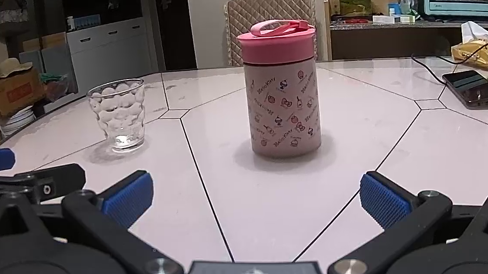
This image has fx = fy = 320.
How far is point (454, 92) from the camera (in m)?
0.468
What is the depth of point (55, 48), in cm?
216.3
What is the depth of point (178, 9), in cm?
316.2
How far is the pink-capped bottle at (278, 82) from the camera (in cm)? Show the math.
Physical span ≈ 15.5 cm
Endpoints: (275, 19), (283, 158)
Apparent span = √((283 - 275)² + (158 - 19)²) = 139 px
Distance = focal length × physical span / apparent span = 320 × 15.5 / 139 = 35.7 cm
